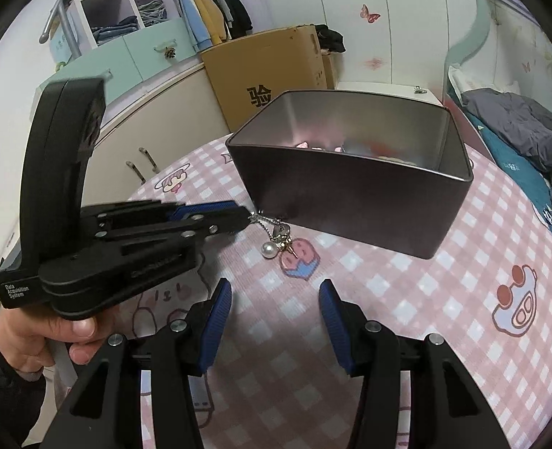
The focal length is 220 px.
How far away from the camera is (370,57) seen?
3.311ft

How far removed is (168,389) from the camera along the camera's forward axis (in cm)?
4.4

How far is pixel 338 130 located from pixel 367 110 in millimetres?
35

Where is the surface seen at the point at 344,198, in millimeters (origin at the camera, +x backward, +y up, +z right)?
(-120, 14, 38)

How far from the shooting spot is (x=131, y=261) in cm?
7.7

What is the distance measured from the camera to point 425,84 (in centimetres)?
98.2

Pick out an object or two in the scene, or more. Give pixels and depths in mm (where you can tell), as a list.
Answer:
- pearl (269, 249): 153 mm
- chain (272, 224)
- tin (347, 195): 117 mm

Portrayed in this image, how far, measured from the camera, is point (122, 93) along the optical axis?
0.550 m

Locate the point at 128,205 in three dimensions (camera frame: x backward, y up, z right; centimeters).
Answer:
(-13.9, 1.4, -11.0)

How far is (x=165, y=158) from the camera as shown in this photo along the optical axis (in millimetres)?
715

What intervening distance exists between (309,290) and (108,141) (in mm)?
689

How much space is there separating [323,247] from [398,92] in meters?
1.325

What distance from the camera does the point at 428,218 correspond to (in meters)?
0.098

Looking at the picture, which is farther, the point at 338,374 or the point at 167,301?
the point at 167,301

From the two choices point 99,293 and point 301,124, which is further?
point 301,124

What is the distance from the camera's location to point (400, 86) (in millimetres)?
1034

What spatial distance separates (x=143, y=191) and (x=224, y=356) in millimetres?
238

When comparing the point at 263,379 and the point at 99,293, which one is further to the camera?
the point at 263,379
